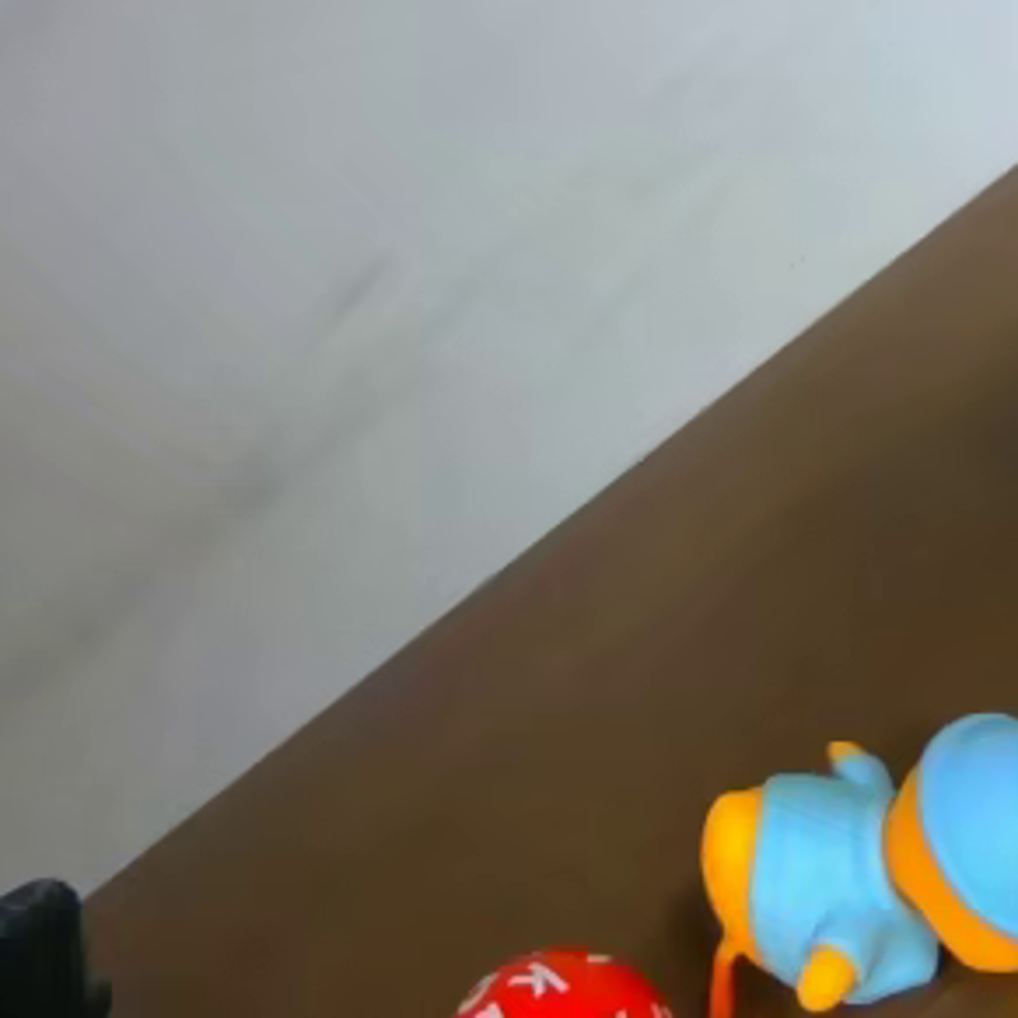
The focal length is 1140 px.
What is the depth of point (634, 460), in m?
0.640
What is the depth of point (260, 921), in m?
0.532
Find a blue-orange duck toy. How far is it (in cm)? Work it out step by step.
Location: (865, 869)
Edge pixels: (882, 769), (926, 981)
Size in the image = sqrt((926 - 882)^2 + (981 - 769)^2) = 217 px
Real size ≈ 5.4 cm
Distance = focal length * real size / size in the image = 1140 * 5.4 / 217 = 28.4 cm
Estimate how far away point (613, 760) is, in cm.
44.5
